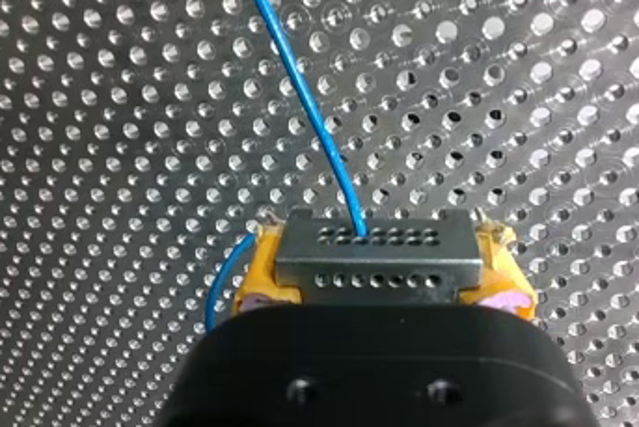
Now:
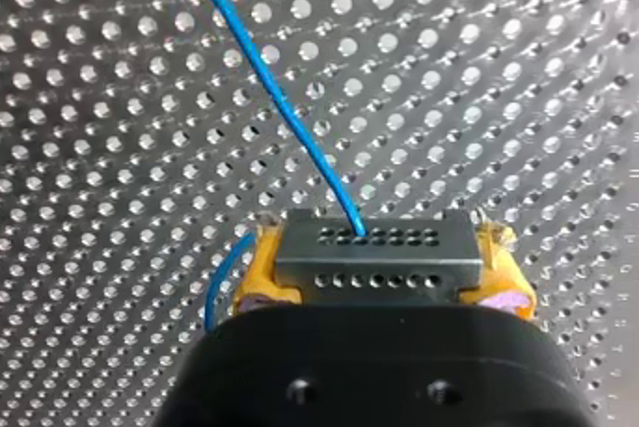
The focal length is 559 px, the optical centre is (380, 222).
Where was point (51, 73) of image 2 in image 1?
[438, 24]
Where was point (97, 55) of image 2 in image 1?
[509, 0]
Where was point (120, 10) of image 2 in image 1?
out of view
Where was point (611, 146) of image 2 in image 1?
out of view
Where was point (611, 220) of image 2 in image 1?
out of view
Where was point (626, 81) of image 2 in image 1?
out of view
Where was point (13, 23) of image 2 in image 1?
out of view
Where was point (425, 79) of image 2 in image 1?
out of view
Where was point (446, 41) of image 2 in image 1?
out of view
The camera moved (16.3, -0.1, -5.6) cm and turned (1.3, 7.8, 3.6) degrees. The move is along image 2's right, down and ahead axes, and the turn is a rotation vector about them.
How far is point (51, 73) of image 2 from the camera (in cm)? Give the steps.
Match in image 1: (438, 24)
Lens distortion: small
Without the rotation = (438, 24) rotated by (-1.3, -7.8, -3.6) degrees = (350, 38)
Disparity in x = 350 − 51 = 299 px
Pixels from centre = 350 − 380 = -30 px
Depth = (focal length × move right − pixels from centre × move ahead) ÷ disparity = (559 × 16.3 − (-30) × (-5.6)) ÷ 299 = (9111.7 − 168) ÷ 299 = 8943.7 ÷ 299 = 29.9 cm
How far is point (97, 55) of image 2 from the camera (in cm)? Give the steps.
Match in image 1: (509, 0)
Lens distortion: small
Without the rotation = (509, 0) rotated by (-1.3, -7.8, -3.6) degrees = (417, 14)
Disparity in x = 417 − 97 = 320 px
Pixels from centre = 417 − 380 = 37 px
Depth = (focal length × move right − pixels from centre × move ahead) ÷ disparity = (559 × 16.3 − 37 × (-5.6)) ÷ 320 = (9111.7 − (-207.2)) ÷ 320 = 9318.9 ÷ 320 = 29.1 cm
